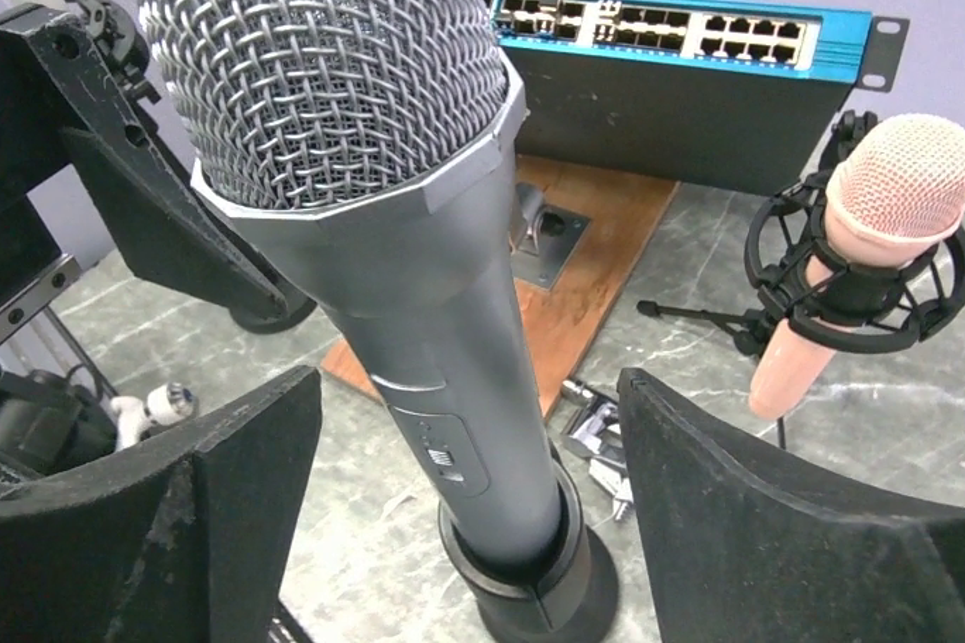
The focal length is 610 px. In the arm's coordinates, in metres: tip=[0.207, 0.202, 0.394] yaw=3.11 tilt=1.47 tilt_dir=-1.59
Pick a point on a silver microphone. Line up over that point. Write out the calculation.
Silver microphone: pixel (347, 89)
Spot straight below the gripper: (570, 605)
Offset right in the image ~ 0.005 m (measured in the arm's xy plane; from this camera angle, the point appears left of the landing spot)
Offset up in the image ~ -0.010 m (measured in the arm's xy plane; from this camera angle, the point appears above the landing spot)
Image right, in the arm's axes = (cos(yaw), sin(yaw)) = (cos(3.11), sin(3.11)) = (-1.000, 0.032)
Image up, in the arm's axes = (-sin(yaw), cos(yaw)) = (-0.032, -1.000)
Move = offset right * image right + offset up * image up = 0.005 * (-1.000, 0.032) + (-0.010) * (-0.032, -1.000) = (-0.005, 0.010) m
New position = tip + move = (0.207, 0.202) + (-0.005, 0.010) = (0.202, 0.212) m
Distance to move = sqrt((-0.005)**2 + 0.010**2) = 0.011 m
Lined up to begin with (within 0.02 m)? 0.011 < 0.02, so yes
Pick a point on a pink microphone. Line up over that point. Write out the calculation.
Pink microphone: pixel (899, 185)
Spot straight below the gripper: (570, 605)
Offset right in the image ~ 0.152 m
Offset up in the image ~ 0.096 m
Image right, in the arm's axes = (cos(yaw), sin(yaw)) = (cos(3.11), sin(3.11)) = (-1.000, 0.032)
Image up, in the arm's axes = (-sin(yaw), cos(yaw)) = (-0.032, -1.000)
Move = offset right * image right + offset up * image up = 0.152 * (-1.000, 0.032) + 0.096 * (-0.032, -1.000) = (-0.155, -0.091) m
New position = tip + move = (0.207, 0.202) + (-0.155, -0.091) = (0.052, 0.111) m
Distance to move = sqrt((-0.155)**2 + (-0.091)**2) = 0.180 m
Lined up to begin with (within 0.02 m)? 0.180 >= 0.02, so no
